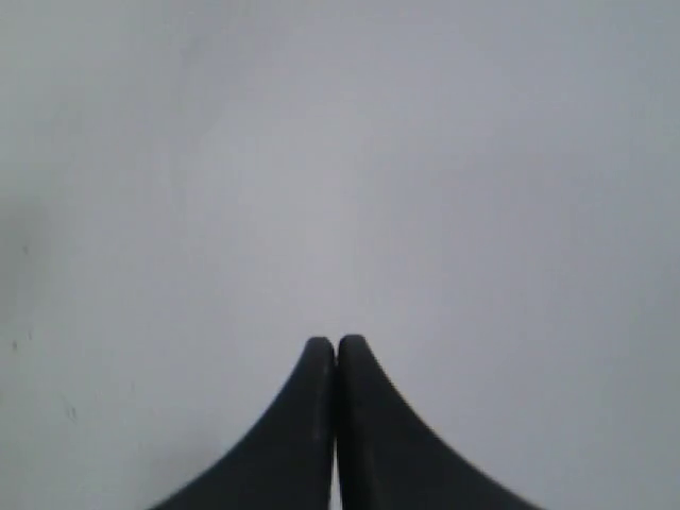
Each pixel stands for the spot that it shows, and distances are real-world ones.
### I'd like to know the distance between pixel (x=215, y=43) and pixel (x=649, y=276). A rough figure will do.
36 centimeters.

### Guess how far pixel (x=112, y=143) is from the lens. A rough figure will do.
38 centimeters.

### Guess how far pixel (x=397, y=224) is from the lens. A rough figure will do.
38 centimeters.

